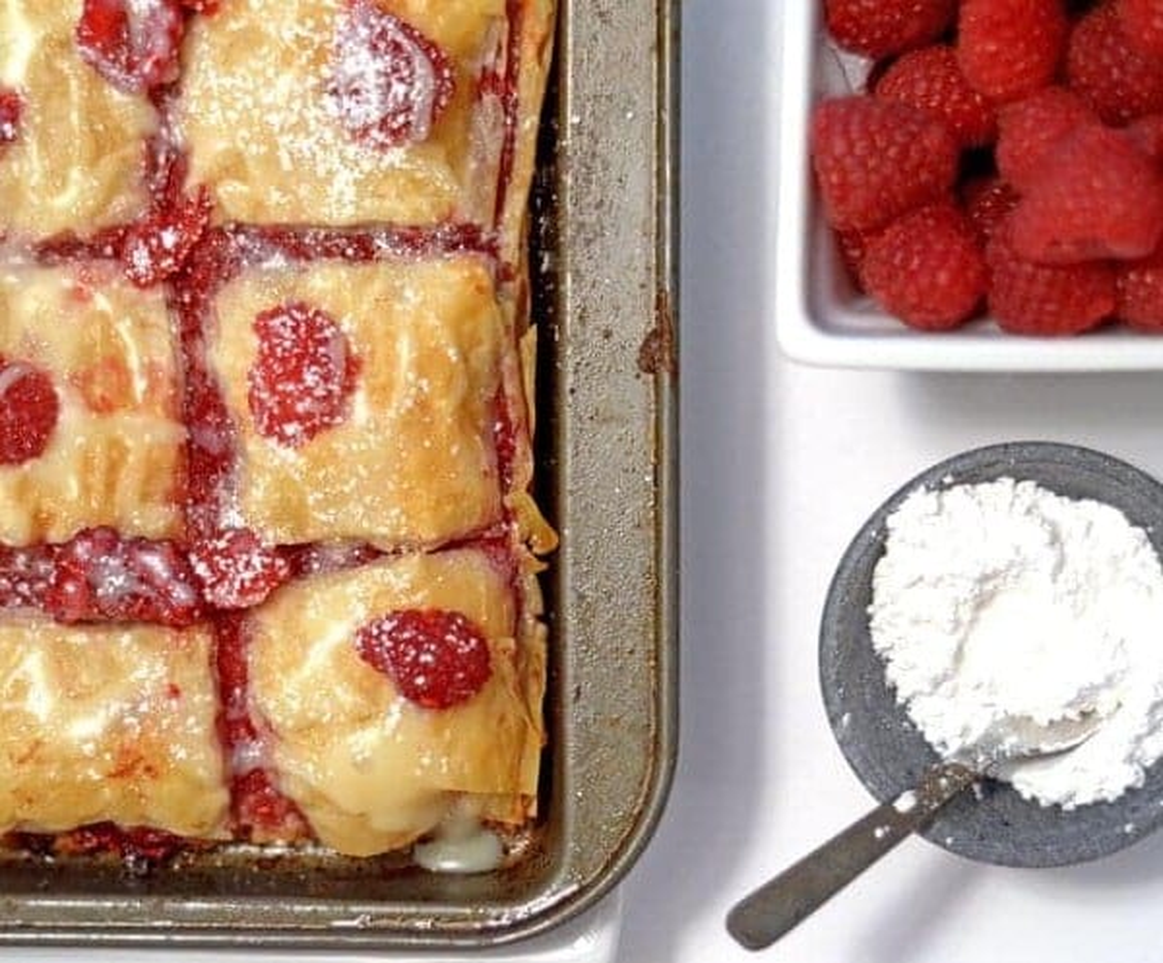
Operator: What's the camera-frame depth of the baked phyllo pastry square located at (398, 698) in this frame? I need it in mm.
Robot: 532
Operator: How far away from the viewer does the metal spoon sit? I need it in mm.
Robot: 523
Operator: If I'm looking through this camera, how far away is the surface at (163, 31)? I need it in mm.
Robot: 528
